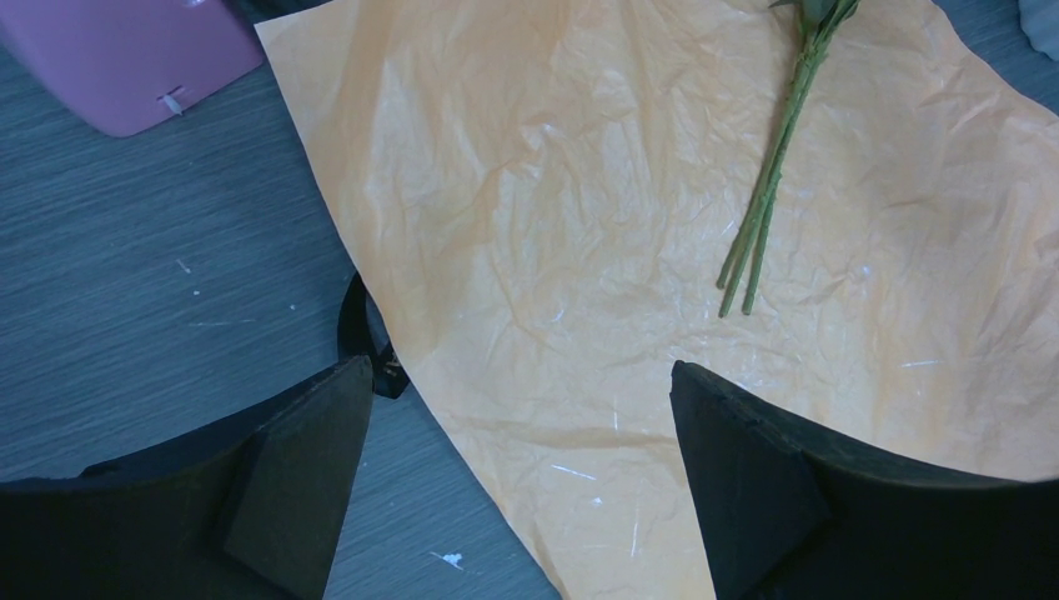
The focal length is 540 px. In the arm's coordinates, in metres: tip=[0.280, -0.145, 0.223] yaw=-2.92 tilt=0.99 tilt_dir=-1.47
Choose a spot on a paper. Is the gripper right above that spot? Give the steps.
Paper: at (535, 134)
Where the gripper would land: (464, 364)
Offset right in the image ≈ 0.039 m
Offset up in the image ≈ 0.140 m
Image right, in the arm's axes = (cos(yaw), sin(yaw)) = (cos(-2.92), sin(-2.92)) = (-0.976, -0.220)
Image up, in the arm's axes = (-sin(yaw), cos(yaw)) = (0.220, -0.976)
Move = offset right × image right + offset up × image up = 0.039 × (-0.976, -0.220) + 0.140 × (0.220, -0.976) = (-0.007, -0.145) m
Target = tip + move = (0.280, -0.145) + (-0.007, -0.145) = (0.273, -0.290) m
Distance to move = √((-0.007)² + (-0.145)²) = 0.145 m
Lined up (within 0.02 m)? 0.145 ≥ 0.02, so no
